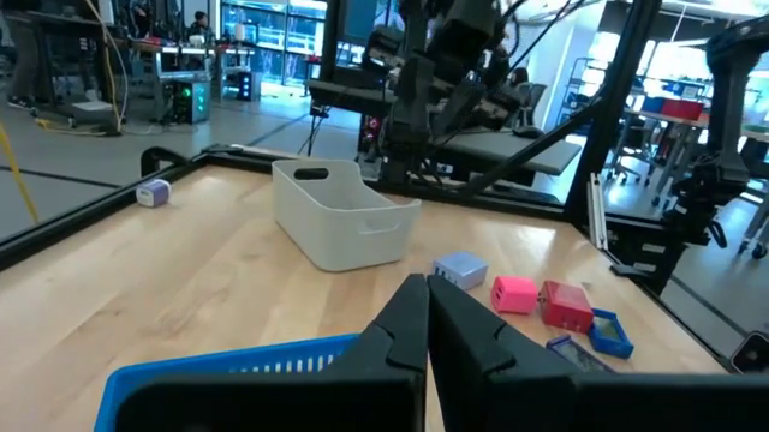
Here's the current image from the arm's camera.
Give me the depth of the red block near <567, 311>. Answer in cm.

The camera sees the red block near <567, 311> at a depth of 41.8 cm.

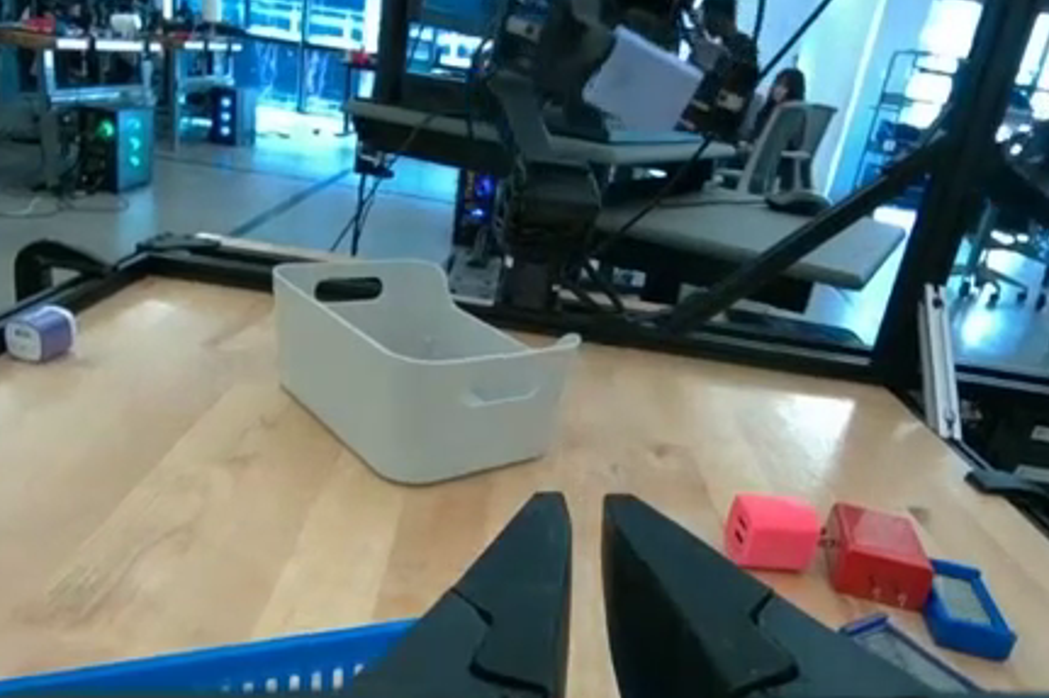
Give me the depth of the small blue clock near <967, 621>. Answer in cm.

The camera sees the small blue clock near <967, 621> at a depth of 39.2 cm.

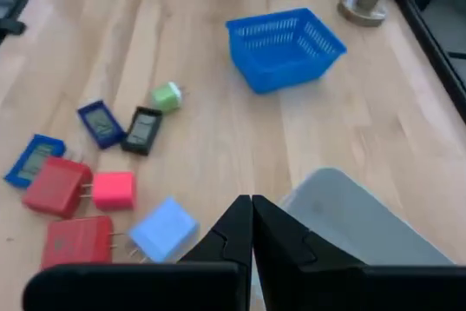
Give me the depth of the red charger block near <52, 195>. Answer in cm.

The camera sees the red charger block near <52, 195> at a depth of 27.6 cm.

